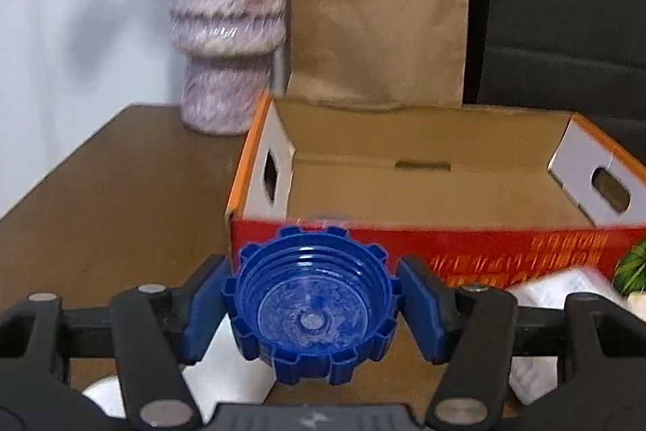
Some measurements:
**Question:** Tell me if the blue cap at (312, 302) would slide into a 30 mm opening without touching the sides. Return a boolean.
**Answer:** false

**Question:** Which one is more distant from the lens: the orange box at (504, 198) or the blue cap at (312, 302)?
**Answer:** The orange box is further.

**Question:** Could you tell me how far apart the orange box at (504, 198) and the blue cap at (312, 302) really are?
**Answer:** Estimated: 36.8 cm.

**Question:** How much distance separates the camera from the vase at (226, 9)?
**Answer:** It's about 50.2 cm away.

